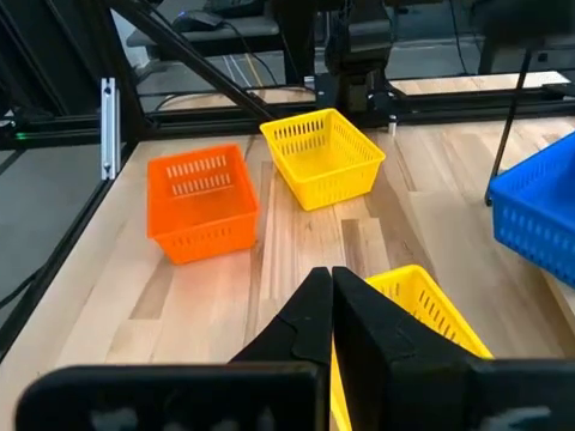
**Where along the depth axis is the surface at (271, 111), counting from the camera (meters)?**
0.641

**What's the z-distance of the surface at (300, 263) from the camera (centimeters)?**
41.1

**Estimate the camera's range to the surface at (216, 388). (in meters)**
0.035

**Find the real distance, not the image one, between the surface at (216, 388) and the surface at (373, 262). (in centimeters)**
38.3

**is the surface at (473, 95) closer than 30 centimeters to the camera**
no

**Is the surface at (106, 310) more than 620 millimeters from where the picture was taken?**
no

